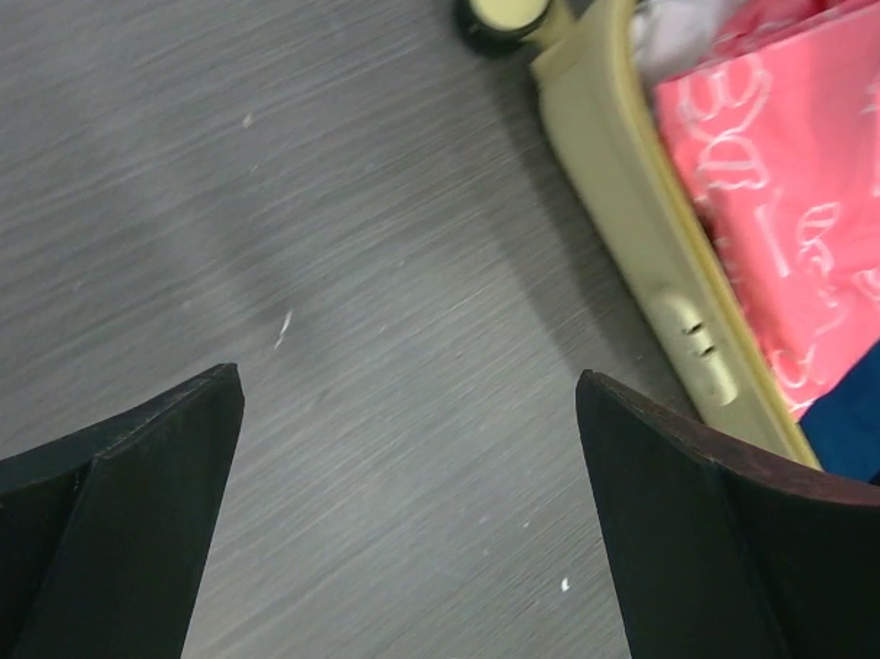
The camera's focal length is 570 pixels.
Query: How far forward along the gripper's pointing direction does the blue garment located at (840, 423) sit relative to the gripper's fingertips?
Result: 9.9 cm
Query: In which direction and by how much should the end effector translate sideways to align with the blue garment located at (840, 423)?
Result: right by 28.2 cm
